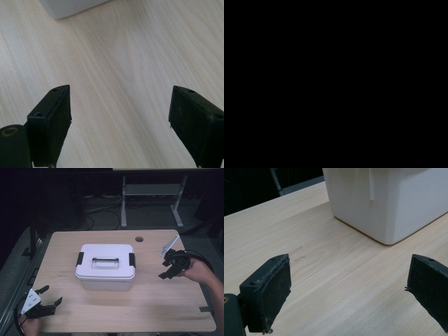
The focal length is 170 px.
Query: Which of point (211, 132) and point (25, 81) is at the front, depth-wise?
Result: point (211, 132)
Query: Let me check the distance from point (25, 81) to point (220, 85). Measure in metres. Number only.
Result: 0.267
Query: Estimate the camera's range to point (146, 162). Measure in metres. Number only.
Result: 0.229
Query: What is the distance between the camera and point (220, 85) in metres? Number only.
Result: 0.247
